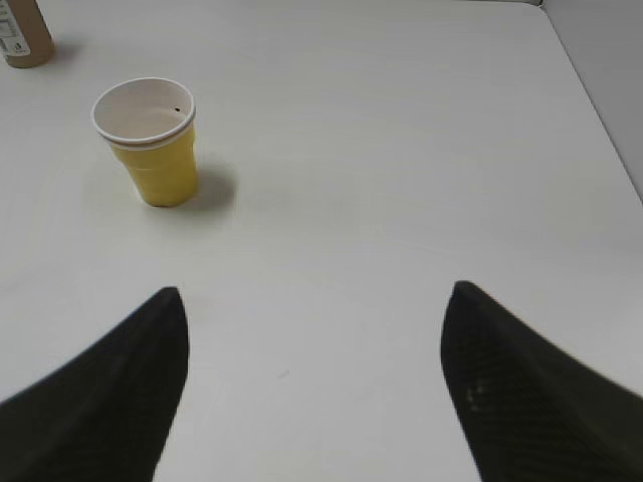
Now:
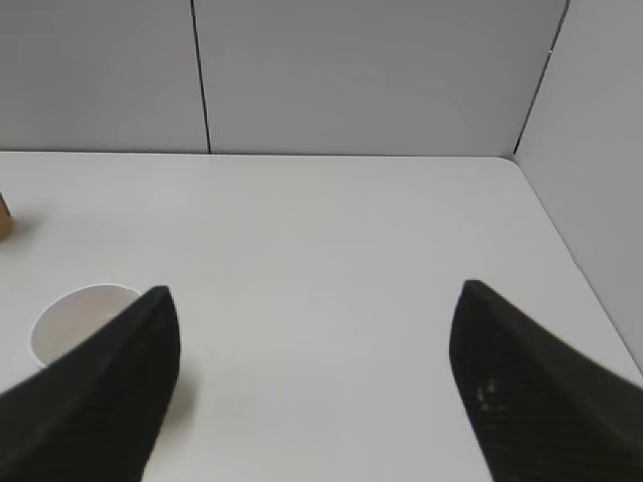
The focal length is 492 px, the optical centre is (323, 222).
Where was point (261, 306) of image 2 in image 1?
[289, 128]
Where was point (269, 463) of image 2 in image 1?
[297, 243]
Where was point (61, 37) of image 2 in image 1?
out of view
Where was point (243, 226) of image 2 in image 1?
[271, 60]
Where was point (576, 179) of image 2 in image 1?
[600, 18]
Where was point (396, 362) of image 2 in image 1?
[411, 175]
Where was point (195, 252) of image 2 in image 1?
[226, 80]
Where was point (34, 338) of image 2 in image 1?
[98, 115]
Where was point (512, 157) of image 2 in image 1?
[541, 7]
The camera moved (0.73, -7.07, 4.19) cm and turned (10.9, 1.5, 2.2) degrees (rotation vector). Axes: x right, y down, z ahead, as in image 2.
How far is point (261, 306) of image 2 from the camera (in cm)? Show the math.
Same point in image 1: (289, 128)
Lens distortion: small
With the camera's turn undone = (289, 128) rotated by (-10.9, -1.5, -2.2) degrees = (275, 224)
Shift in y = 224 - 306 = -82 px
Pixels from centre = 224 - 222 = 2 px
Depth = (focal length * move down - pixels from centre * move ahead) / shift = (492 * (-7.07) - 2 * 4.19) / (-82) = (-3478.44 - 8.38) / (-82) = -3486.82 / (-82) = 42.5 cm
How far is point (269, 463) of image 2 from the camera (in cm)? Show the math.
Same point in image 1: (297, 243)
Lens distortion: small
With the camera's turn undone = (297, 243) rotated by (-10.9, -1.5, -2.2) degrees = (286, 340)
Shift in y = 340 - 463 = -123 px
Pixels from centre = 340 - 222 = 118 px
Depth = (focal length * move down - pixels from centre * move ahead) / shift = (492 * (-7.07) - 118 * 4.19) / (-123) = (-3478.44 - 494.42) / (-123) = -3972.86 / (-123) = 32.3 cm
